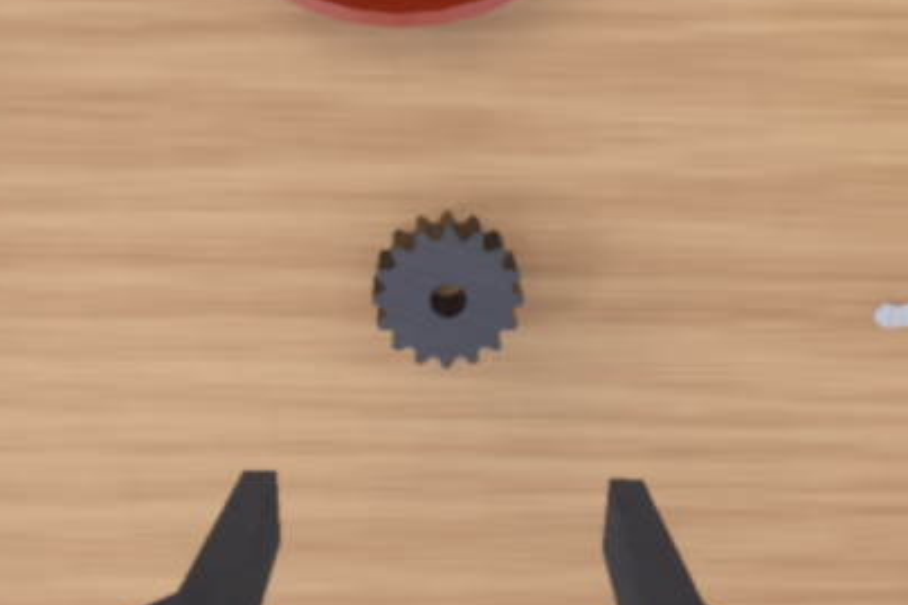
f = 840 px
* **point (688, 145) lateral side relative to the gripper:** Right.
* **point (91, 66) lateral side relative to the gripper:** Left.
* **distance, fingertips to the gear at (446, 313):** 12.5 cm.
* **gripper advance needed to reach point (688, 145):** 14.0 cm.
